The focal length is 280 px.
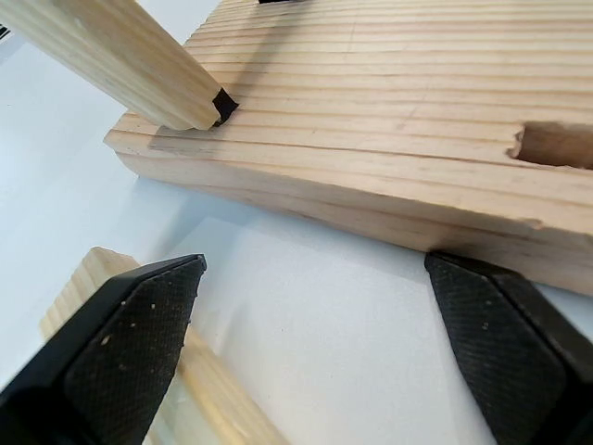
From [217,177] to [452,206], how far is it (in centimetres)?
9.1

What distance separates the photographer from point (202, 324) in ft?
0.359

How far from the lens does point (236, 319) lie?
0.344 ft

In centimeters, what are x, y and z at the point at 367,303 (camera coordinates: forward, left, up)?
(9.5, -2.1, -2.1)

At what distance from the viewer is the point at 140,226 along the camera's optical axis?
142 mm

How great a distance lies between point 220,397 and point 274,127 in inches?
3.68

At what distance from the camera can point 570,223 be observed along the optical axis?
0.205 ft

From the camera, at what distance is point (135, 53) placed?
0.310ft

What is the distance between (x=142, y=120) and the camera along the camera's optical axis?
142 mm

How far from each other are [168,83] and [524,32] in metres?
0.125

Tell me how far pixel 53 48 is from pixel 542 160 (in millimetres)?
165

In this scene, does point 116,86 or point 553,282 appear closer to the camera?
point 553,282

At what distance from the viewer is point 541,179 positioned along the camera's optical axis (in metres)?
0.068

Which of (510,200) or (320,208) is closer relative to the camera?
(510,200)

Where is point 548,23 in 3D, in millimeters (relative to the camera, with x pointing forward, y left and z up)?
(91, -81, 73)

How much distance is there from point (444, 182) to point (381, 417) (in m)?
0.067

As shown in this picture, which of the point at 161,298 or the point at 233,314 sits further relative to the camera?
the point at 233,314

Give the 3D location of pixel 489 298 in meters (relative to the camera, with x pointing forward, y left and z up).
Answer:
(0.062, -0.041, -0.013)

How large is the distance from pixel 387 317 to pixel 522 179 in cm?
5.3

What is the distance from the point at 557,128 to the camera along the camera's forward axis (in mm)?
75

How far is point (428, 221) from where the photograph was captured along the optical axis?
81mm
